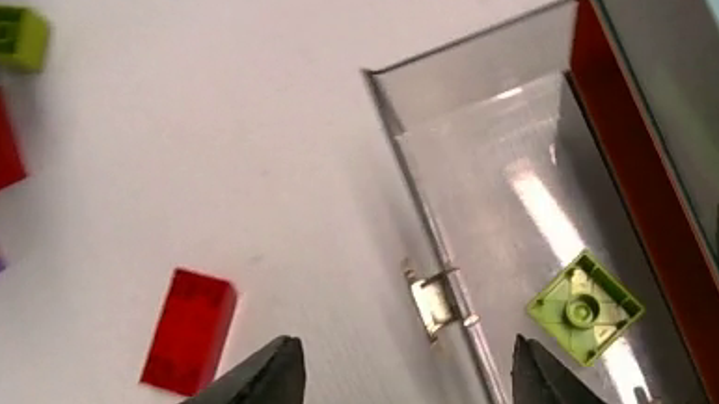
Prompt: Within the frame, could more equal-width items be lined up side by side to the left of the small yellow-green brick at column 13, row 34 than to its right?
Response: no

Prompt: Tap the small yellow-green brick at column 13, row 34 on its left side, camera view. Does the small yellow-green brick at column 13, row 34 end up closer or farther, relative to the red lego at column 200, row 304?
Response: closer

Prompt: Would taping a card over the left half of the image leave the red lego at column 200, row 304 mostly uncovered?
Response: no

